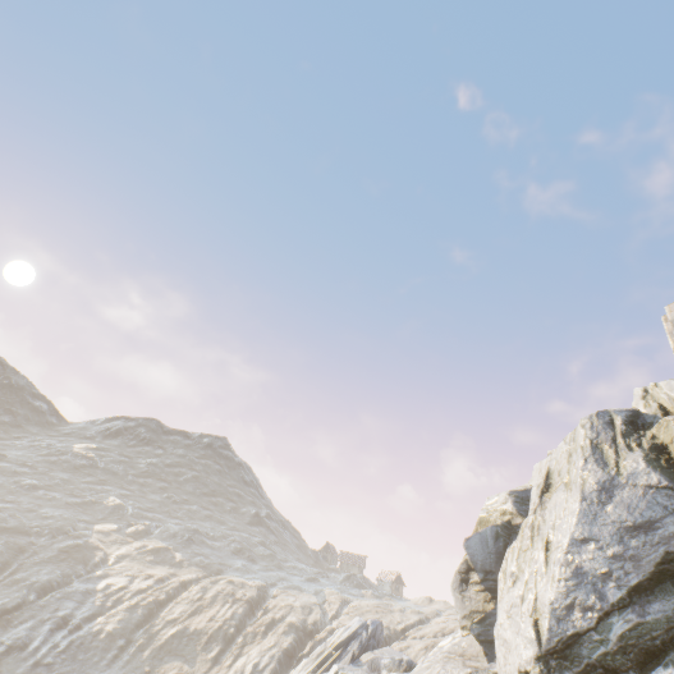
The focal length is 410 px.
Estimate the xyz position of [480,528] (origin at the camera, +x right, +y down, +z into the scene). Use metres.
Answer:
(8.79, 11.75, 26.06)

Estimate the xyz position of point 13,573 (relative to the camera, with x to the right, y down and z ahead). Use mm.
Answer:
(-34588, 25060, 44237)

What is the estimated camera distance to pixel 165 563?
58.6 meters

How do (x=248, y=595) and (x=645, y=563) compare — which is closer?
(x=645, y=563)

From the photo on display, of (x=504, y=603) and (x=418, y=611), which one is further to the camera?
(x=418, y=611)

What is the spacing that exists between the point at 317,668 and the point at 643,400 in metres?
28.6

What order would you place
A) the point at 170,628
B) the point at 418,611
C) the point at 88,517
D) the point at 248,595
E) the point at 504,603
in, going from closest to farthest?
the point at 504,603 < the point at 170,628 < the point at 248,595 < the point at 418,611 < the point at 88,517

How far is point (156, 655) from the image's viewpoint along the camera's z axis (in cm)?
3906

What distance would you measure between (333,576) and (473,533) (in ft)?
219

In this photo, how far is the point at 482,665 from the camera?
71.9 ft

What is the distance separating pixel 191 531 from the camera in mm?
71917

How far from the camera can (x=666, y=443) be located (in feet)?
56.5

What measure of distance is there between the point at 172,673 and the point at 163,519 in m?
44.0

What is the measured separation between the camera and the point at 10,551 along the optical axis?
156ft

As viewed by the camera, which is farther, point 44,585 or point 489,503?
point 44,585

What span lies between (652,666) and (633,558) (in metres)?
2.97

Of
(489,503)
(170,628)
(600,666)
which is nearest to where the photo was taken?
(600,666)

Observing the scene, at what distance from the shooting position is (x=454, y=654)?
24.7 m

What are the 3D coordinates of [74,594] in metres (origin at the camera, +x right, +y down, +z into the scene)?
(-27.73, 26.92, 43.96)

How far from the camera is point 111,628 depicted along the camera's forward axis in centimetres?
4027

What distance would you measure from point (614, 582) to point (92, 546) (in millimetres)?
61667

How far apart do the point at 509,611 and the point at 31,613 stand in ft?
143

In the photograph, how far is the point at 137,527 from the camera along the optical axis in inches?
2653
